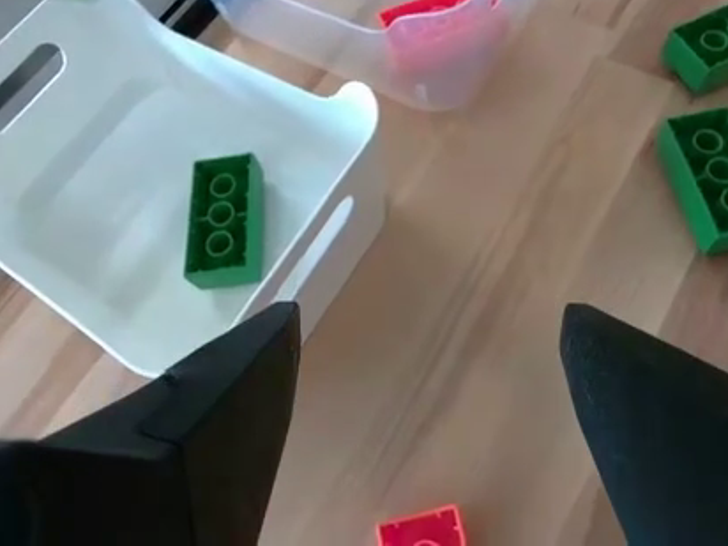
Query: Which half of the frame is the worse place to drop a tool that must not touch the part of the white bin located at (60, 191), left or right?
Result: left
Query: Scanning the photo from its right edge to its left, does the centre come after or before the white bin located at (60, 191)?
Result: before
